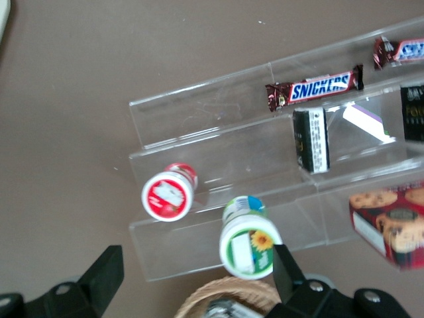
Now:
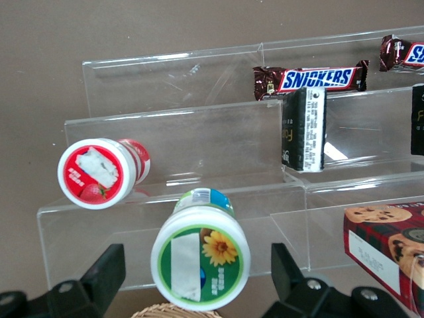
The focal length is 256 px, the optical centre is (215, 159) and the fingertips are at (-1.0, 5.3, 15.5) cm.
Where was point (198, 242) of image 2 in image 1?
[248, 239]
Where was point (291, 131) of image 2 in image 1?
[302, 143]
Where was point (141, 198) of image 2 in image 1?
[198, 207]
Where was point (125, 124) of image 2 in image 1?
[174, 152]
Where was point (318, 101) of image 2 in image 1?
[319, 119]
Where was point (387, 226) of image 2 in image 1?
[376, 210]
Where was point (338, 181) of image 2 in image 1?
[342, 177]
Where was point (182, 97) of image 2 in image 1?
[211, 118]
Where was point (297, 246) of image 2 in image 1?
[317, 227]
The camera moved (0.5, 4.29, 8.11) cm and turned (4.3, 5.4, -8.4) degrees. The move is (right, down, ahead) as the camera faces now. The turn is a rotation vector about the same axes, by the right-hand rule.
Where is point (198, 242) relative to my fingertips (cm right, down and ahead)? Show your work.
Same point in image 1: (248, 239)
Lens distortion: small
With the camera's turn undone = (248, 239) rotated by (-4.3, -5.4, 8.4) degrees = (211, 262)
Disparity in y = 262 − 242 = 20 px
Pixels from centre = 262 − 159 = 103 px
Depth = (focal length × move down − pixels from centre × move ahead) / disparity = (256 × 4.29 − 103 × 8.11) / 20 = (1098.24 − 835.33) / 20 = 262.91 / 20 = 13.1 cm
Right of the camera = (x − centre x) × depth / focal length = (198 − 215) × 13.1 / 256 = -0.9 cm
Down from the camera = (y − centre y) × depth / focal length = (242 − 159) × 13.1 / 256 = 4.2 cm
From the fingertips = (right, down, depth) − fingertips = (-0.9, 4.2, 13.1) − (-1.0, 5.3, 15.5) = (0.1, -1.1, -2.4) cm
Between the fingers? maybe
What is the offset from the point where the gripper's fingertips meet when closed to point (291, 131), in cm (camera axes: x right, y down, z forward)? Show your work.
Same point in image 1: (302, 143)
Lens distortion: small
With the camera's turn undone = (302, 143) rotated by (-4.3, -5.4, 8.4) degrees = (276, 173)
Disparity in y = 173 − 131 = 42 px
Pixels from centre = 173 − 159 = 14 px
Depth = (focal length × move down − pixels from centre × move ahead) / disparity = (256 × 4.29 − 14 × 8.11) / 42 = (1098.24 − 113.54) / 42 = 984.7 / 42 = 23.4 cm
Right of the camera = (x − centre x) × depth / focal length = (291 − 215) × 23.4 / 256 = 6.9 cm
Down from the camera = (y − centre y) × depth / focal length = (131 − 159) × 23.4 / 256 = -2.6 cm
From the fingertips = (right, down, depth) − fingertips = (6.9, -2.6, 23.4) − (-1.0, 5.3, 15.5) = (7.9, -7.9, 7.9) cm
Between the fingers? no
